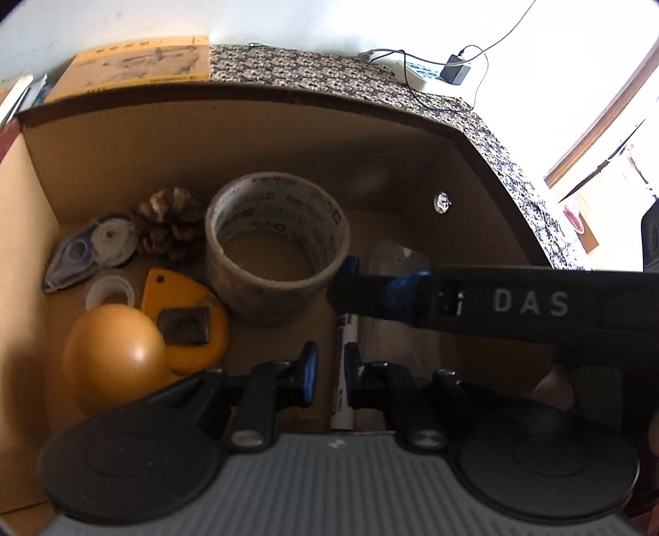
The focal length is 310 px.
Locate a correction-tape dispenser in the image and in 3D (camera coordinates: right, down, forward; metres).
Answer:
[87,251], at (-0.171, -0.015, 0.156)

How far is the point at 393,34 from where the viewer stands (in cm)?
49.3

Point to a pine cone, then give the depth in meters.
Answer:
(170, 225), 0.166 meters

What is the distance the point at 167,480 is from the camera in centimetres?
4.1

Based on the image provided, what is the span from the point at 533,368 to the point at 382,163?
0.186 meters

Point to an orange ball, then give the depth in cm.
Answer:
(114, 353), 9.5 cm

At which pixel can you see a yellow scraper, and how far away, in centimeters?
(185, 316), 15.5 centimeters

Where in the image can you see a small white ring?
(109, 290)

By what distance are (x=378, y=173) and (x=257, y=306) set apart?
14.3cm

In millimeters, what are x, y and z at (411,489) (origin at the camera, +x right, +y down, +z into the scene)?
(13, 39, 45)

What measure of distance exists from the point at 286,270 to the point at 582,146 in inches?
61.95

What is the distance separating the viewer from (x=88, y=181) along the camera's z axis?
0.144 metres

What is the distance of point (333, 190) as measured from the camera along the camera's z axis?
0.785 ft

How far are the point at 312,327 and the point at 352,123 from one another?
0.460ft

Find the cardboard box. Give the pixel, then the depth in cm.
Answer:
(246, 135), 17.1 cm

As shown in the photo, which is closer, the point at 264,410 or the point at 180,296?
the point at 264,410

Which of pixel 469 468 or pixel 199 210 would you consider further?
pixel 199 210

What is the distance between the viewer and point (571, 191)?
1373mm

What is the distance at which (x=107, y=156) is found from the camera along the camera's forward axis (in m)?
0.138

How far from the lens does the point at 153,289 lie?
0.156 metres

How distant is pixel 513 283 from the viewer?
67 mm

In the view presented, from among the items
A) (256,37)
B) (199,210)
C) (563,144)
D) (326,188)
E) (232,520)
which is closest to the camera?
(232,520)

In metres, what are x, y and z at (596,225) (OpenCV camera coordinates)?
(2.239, -0.425, 1.960)
